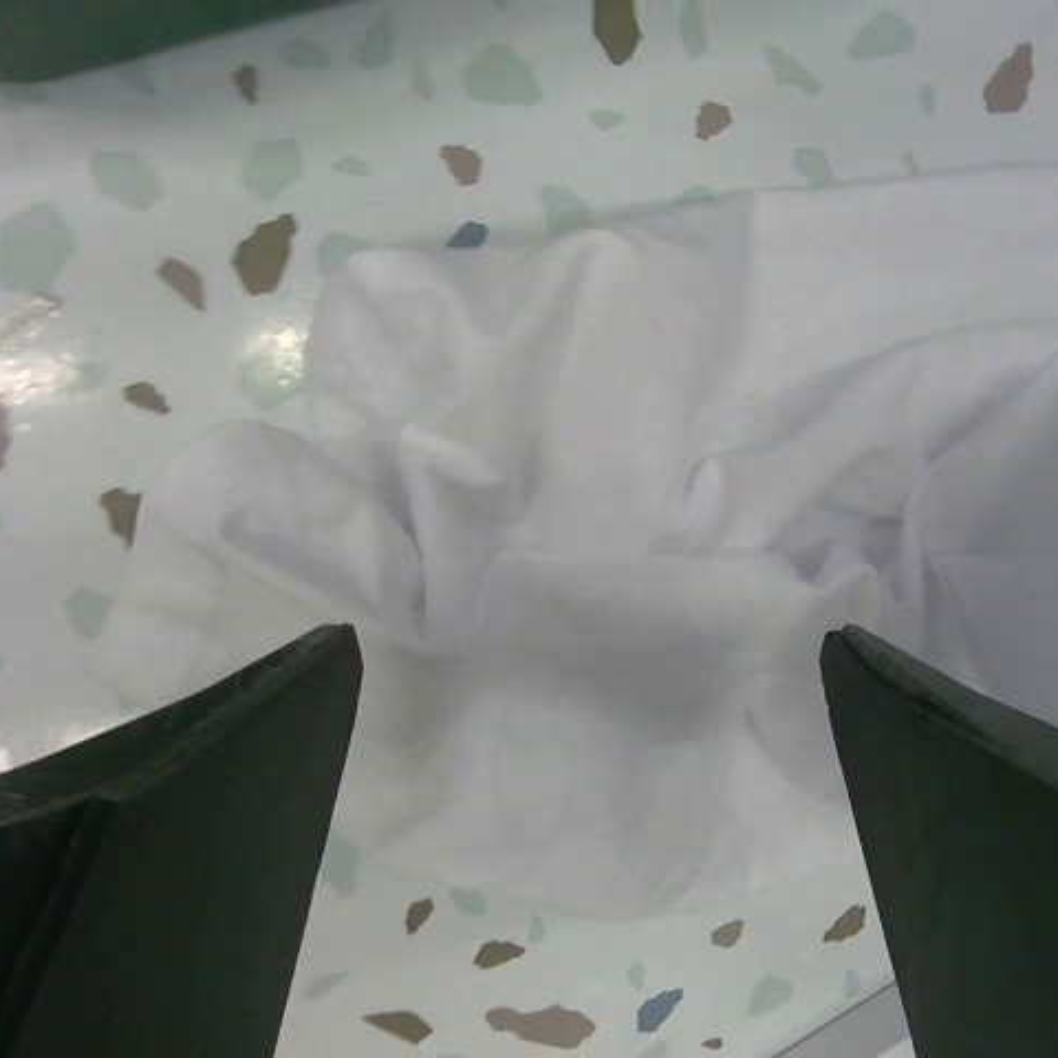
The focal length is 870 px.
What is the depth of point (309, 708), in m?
0.125
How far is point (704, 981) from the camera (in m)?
0.251
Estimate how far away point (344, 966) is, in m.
0.226
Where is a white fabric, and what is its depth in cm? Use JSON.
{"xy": [957, 413], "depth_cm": 23.7}
